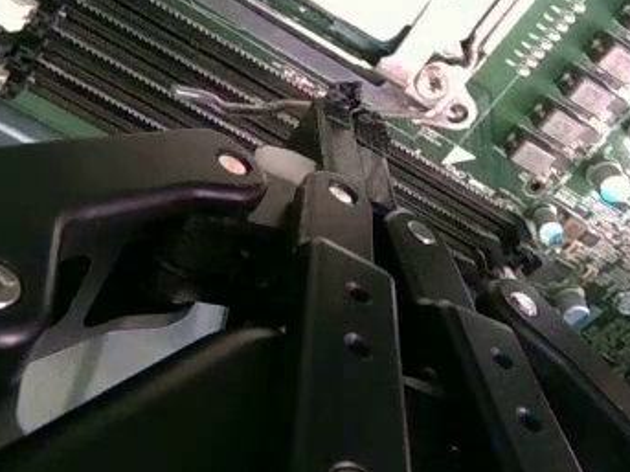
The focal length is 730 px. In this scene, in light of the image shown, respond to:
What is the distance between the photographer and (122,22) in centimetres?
17.4

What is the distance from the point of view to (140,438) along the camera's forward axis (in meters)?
0.069

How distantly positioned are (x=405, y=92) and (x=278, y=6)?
0.039 meters

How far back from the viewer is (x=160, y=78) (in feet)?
0.591

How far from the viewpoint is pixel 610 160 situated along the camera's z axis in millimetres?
195

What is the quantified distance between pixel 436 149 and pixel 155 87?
0.076m

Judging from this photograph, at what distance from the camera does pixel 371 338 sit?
0.286 feet

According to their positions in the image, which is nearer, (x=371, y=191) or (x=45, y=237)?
(x=45, y=237)

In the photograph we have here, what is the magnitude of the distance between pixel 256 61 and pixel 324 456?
0.129 meters

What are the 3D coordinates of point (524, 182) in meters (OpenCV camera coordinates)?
(0.057, -0.015, 0.200)

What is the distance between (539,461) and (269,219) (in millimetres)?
52

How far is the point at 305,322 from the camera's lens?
8.4cm

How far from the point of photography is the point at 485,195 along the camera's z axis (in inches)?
7.97

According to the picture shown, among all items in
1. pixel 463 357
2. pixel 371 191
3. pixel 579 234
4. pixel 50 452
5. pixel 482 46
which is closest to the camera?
pixel 50 452

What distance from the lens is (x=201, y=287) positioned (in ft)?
0.357

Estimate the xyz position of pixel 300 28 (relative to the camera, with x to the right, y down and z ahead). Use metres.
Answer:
(-0.004, -0.050, 0.170)

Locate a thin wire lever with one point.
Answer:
(232, 107)
